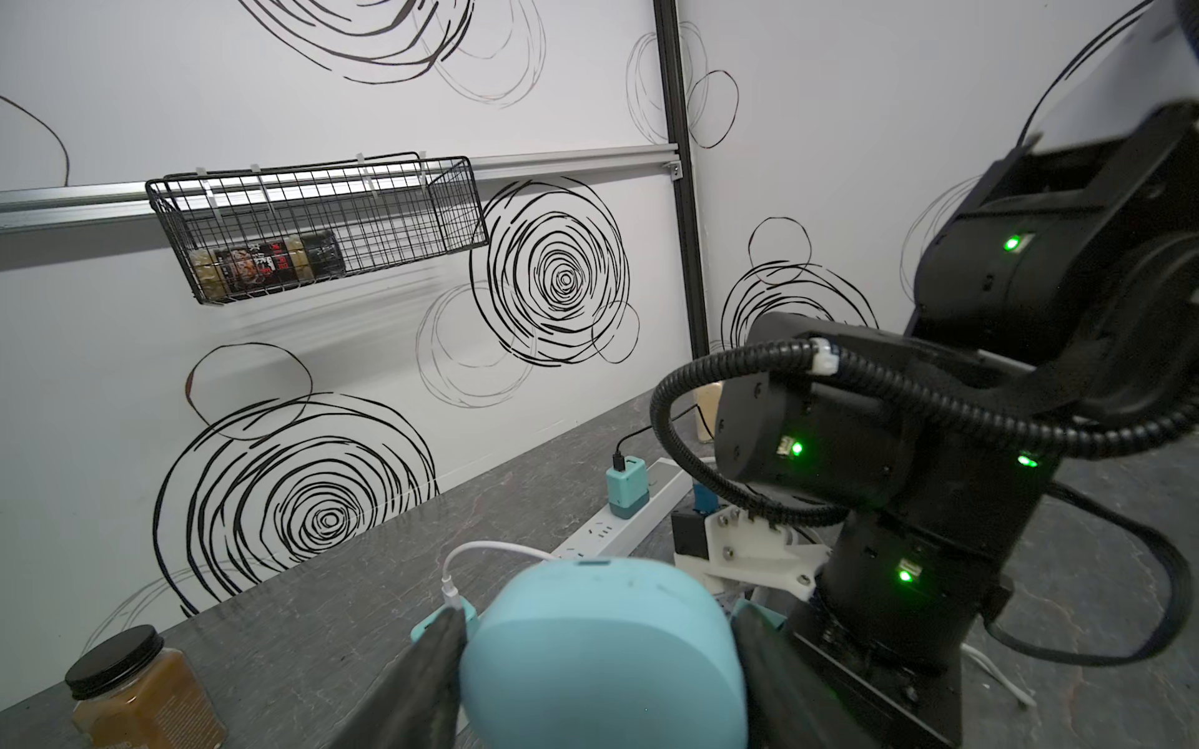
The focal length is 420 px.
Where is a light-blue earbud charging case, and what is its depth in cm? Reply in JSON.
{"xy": [601, 661], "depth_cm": 7.2}
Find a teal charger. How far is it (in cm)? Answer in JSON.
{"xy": [626, 482], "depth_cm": 41.4}
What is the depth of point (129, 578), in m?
0.473
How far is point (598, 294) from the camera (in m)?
0.805
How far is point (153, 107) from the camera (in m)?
0.433
